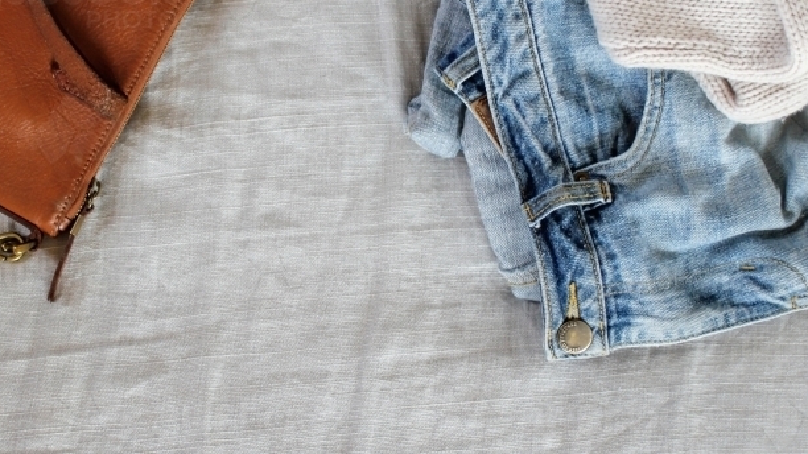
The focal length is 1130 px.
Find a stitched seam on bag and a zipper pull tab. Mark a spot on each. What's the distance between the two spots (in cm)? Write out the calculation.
Stitched seam on bag: at (172, 13), depth ≈ 61.8 cm
Zipper pull tab: at (73, 234), depth ≈ 62.9 cm
Offset across the image ≈ 13.3 cm
Depth offset = 62.9 − 61.8 = 1.1 cm
Total distance = √(offset across the image² + depth offset²) = √(13.3² + 1.1²) = 13.3 cm
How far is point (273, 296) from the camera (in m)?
0.630
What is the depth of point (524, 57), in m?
0.606
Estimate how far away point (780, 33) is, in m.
0.537
